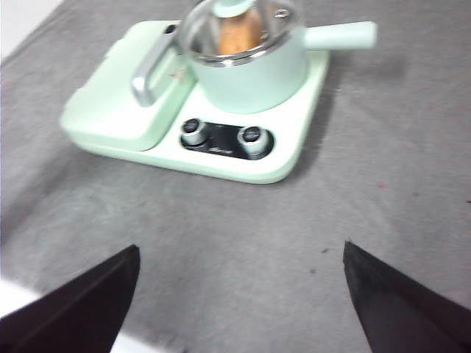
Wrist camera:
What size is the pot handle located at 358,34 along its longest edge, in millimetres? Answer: 81 mm
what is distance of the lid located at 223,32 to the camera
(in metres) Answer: 0.419 m
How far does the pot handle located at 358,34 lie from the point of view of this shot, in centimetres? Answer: 37.9 cm
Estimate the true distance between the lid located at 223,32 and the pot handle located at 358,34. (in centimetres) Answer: 16.2 cm
